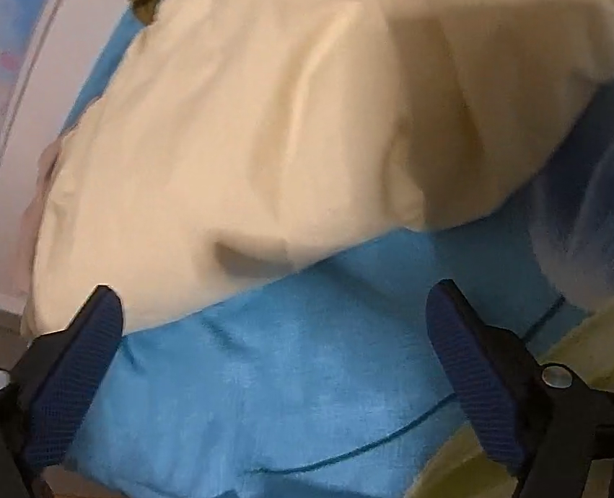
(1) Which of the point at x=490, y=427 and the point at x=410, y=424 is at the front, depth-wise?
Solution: The point at x=490, y=427.
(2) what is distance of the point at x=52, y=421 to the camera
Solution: Around 7.2 centimetres.
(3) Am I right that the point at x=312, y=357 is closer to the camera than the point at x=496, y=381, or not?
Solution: No.
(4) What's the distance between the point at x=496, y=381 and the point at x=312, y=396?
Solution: Around 8.9 centimetres.
